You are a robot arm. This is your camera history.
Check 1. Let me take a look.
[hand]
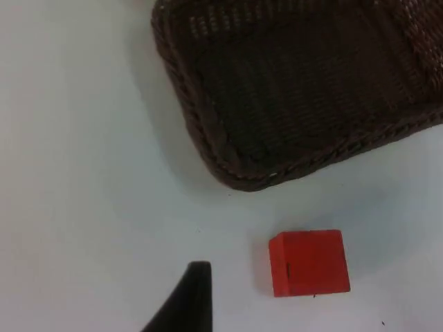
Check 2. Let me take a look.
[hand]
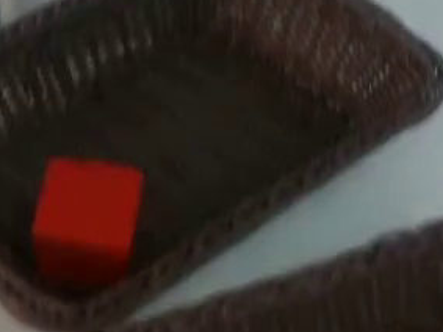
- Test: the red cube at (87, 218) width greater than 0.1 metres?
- No
